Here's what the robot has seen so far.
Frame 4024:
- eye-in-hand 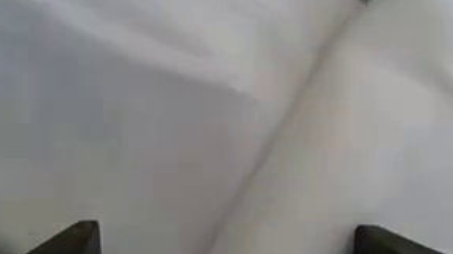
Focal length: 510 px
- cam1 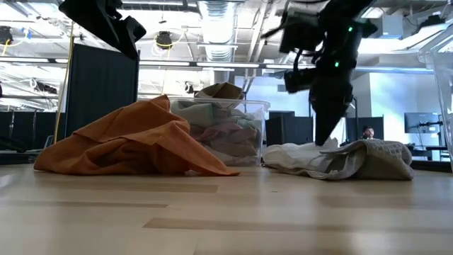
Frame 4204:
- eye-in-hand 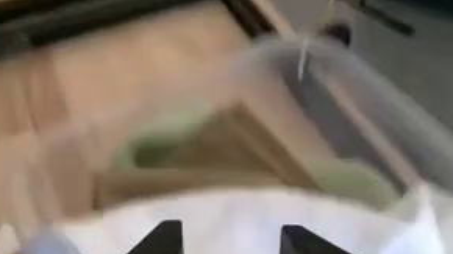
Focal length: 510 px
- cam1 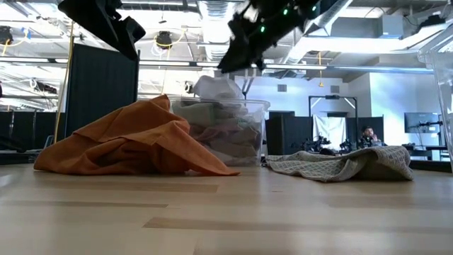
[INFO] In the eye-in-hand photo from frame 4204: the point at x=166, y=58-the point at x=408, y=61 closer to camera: the point at x=166, y=58
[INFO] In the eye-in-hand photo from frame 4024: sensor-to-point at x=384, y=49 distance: 0.122 m
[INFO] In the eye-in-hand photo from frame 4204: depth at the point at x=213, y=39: 0.516 m
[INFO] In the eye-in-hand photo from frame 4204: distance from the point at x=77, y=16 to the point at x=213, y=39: 0.141 m
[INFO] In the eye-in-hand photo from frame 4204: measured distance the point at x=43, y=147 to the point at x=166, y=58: 0.149 m
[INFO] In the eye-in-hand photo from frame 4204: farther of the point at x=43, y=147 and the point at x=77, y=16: the point at x=77, y=16
